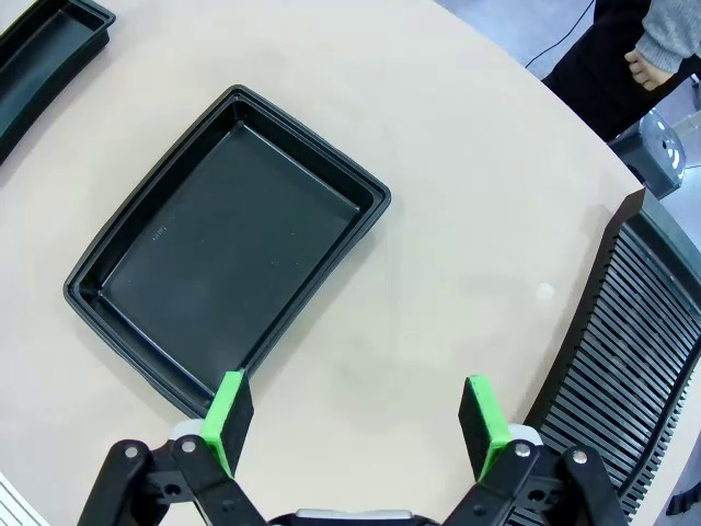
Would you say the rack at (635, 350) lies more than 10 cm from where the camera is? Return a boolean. true
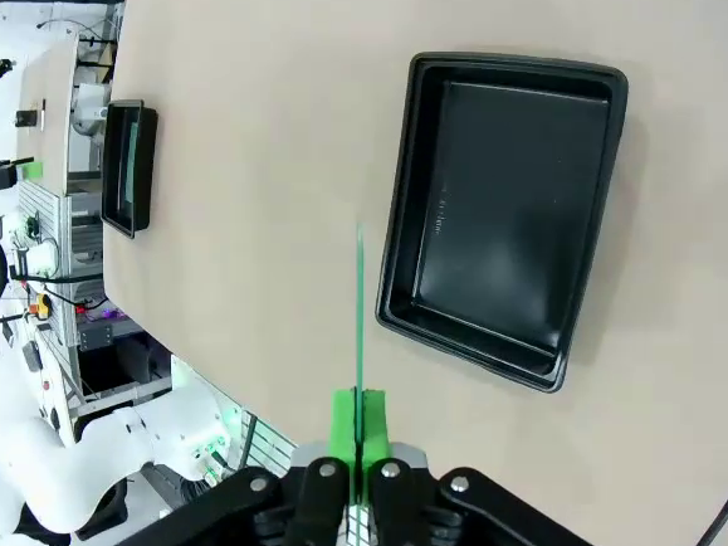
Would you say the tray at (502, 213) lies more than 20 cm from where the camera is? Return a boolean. true
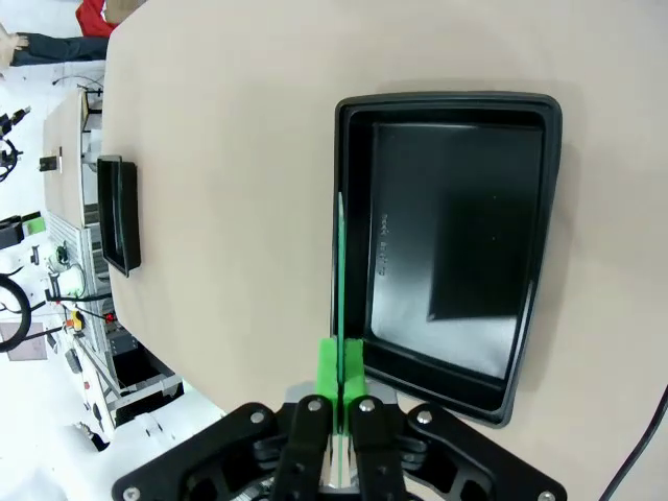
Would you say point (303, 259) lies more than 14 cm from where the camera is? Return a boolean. true
